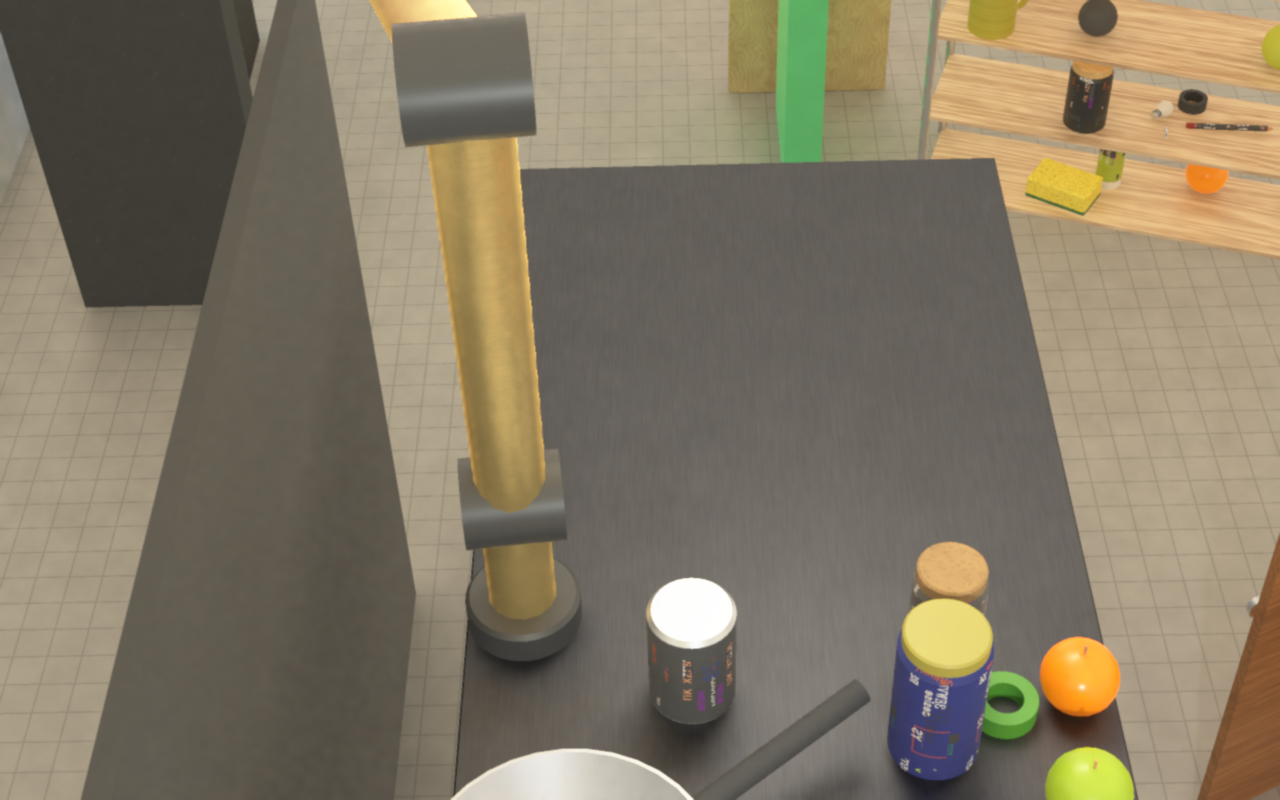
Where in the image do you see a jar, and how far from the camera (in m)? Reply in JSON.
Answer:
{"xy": [940, 689], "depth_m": 1.471}

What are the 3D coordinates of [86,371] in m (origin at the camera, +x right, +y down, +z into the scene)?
(-0.890, -0.046, 3.060)

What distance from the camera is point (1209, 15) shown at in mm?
3117

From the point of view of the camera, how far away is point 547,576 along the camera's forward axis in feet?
5.351

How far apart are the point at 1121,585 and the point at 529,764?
1380 mm

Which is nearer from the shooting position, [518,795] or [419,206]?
[518,795]

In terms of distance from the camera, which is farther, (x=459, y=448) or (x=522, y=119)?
(x=459, y=448)

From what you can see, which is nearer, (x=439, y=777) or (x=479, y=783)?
(x=479, y=783)

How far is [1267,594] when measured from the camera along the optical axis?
2.091 metres

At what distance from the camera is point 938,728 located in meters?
1.506

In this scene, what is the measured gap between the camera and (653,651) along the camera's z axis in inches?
61.58

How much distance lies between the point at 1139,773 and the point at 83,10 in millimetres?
1819

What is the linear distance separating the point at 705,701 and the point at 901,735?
16.5 cm

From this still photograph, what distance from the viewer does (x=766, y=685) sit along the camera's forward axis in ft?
5.365

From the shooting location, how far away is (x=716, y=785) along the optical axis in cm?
150.6

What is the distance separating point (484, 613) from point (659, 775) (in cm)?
23.4

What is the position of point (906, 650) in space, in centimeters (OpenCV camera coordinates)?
(20.7, 19.5, 147.8)

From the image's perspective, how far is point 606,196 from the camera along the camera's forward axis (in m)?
2.128
